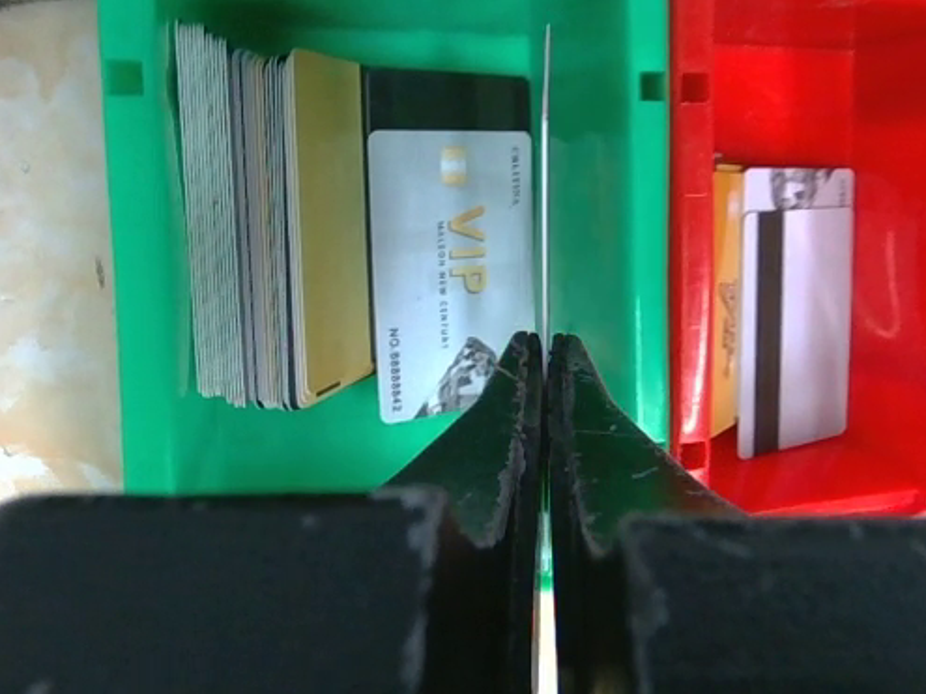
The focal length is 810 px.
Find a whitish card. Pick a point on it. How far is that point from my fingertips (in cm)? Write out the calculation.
Where the fingertips would meet: pixel (548, 356), depth ~ 14.9 cm
Whitish card: pixel (795, 328), depth ~ 28.9 cm
Forward = object depth - fingertip depth = 28.9 - 14.9 = 14.0 cm
Right of the fingertips ~ 8.9 cm
Down from the fingertips ~ 0.9 cm
Total distance = sqrt(forward**2 + right**2 + down**2) = sqrt(14.0**2 + 8.9**2 + 0.9**2) = 16.6 cm
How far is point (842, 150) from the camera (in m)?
0.29
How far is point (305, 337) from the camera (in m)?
0.19
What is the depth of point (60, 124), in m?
0.22
